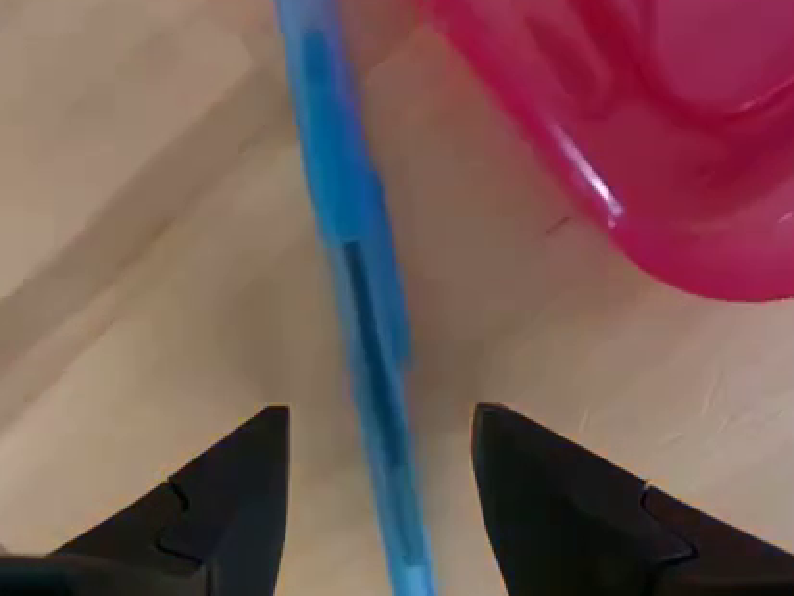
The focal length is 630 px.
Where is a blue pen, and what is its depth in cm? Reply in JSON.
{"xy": [356, 300], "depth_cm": 10.7}
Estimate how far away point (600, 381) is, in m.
0.11
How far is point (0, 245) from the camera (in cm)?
10.9
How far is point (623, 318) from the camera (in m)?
0.11
